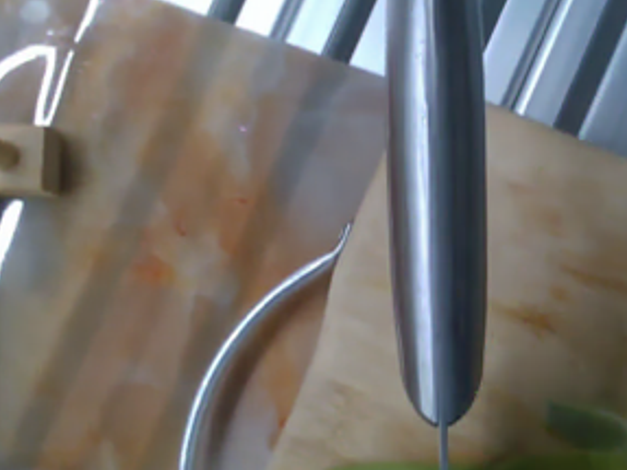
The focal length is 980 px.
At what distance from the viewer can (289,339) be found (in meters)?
0.321

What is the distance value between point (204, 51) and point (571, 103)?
0.122 meters

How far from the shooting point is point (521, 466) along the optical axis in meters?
0.290

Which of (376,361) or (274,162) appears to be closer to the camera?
(376,361)

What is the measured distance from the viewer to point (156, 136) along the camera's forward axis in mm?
335

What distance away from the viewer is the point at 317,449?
302 mm

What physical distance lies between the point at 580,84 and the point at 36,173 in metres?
0.175

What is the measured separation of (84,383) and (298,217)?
0.087 meters

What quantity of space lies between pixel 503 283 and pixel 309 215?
0.227 feet

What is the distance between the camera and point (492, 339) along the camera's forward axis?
0.295m

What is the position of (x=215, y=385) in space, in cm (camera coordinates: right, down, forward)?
(-3.1, 4.8, 32.5)

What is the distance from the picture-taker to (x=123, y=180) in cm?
33.6

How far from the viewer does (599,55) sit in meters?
0.314

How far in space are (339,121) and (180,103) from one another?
0.053 m

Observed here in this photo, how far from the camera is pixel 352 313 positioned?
303mm

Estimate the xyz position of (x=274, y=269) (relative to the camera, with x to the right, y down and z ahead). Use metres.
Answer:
(-0.013, 0.011, 0.326)

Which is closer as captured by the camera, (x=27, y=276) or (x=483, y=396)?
(x=483, y=396)

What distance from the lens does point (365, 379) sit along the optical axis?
0.987ft

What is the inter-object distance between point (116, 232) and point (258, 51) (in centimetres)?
7.5

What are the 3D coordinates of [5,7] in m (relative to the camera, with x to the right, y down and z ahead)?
(-0.100, -0.075, 0.346)

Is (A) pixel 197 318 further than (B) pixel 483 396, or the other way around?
(A) pixel 197 318
